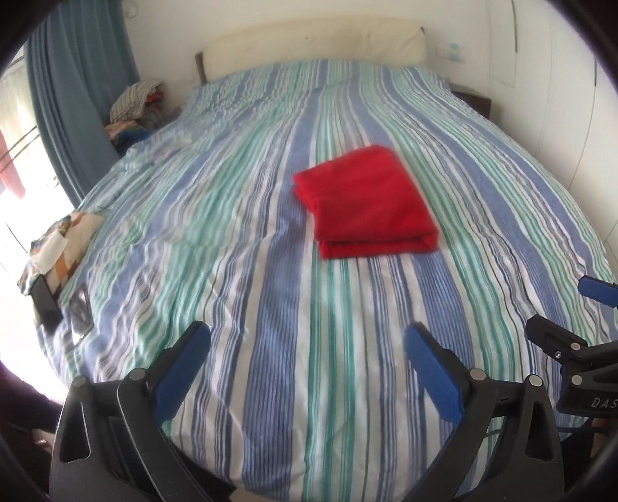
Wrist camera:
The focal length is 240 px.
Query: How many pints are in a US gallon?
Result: Eight pints
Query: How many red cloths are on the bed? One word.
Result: One
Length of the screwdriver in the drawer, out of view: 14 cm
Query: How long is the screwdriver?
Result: The screwdriver is 14 cm long.
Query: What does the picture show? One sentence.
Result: A bedroom seen from a robot's camera, with a bed under a striped cover, a red cloth lying on it, and black gripper parts at the edges.
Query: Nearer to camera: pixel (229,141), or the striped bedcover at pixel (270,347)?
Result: the striped bedcover at pixel (270,347)
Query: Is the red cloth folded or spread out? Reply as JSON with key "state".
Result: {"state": "folded"}
